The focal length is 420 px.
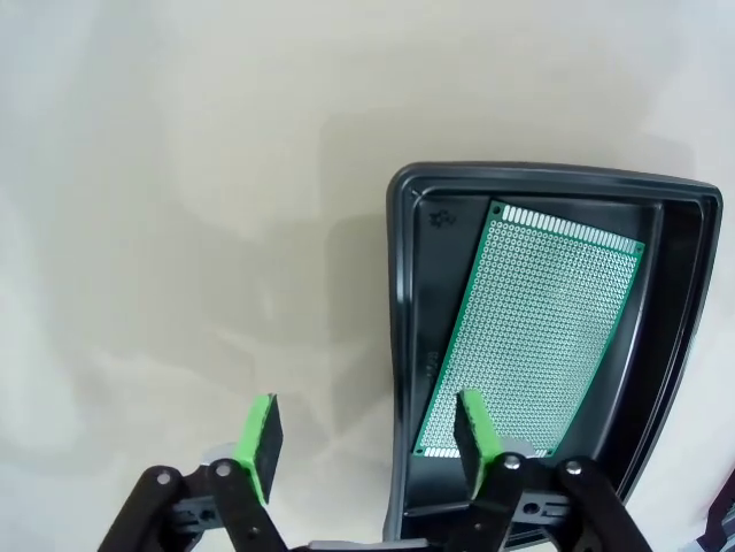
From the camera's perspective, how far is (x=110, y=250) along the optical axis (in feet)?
0.468

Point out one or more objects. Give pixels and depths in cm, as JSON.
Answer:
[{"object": "BCB", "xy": [534, 327], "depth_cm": 16.4}]

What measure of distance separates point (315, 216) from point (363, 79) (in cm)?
5.1

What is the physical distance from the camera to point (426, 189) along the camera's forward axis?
0.116 metres

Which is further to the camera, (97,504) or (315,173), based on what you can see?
(97,504)

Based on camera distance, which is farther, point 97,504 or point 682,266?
point 97,504

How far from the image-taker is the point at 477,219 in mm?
147

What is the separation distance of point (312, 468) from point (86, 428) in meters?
0.124

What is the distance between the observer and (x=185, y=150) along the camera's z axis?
0.132 m

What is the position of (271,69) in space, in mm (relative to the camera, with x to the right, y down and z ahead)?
(-32, -71, 124)

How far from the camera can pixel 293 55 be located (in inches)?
4.85

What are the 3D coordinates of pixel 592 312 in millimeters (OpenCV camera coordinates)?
(99, 14, 164)

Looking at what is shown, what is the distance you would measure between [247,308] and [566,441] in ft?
0.572

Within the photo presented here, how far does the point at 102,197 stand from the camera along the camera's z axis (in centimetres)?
13.5

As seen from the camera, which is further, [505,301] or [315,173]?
[505,301]

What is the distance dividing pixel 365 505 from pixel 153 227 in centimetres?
17.2

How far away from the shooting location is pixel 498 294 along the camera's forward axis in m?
0.157

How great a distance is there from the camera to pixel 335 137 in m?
0.135
